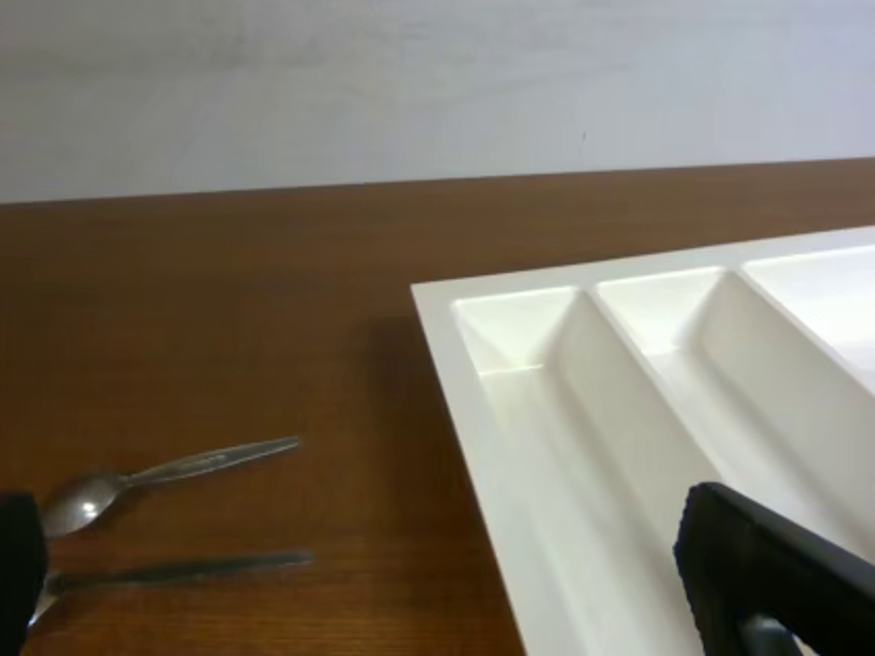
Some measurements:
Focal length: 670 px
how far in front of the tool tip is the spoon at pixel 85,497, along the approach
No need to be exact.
17 cm
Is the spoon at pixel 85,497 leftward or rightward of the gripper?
Left
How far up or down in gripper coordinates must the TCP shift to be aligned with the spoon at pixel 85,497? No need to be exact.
16 cm down
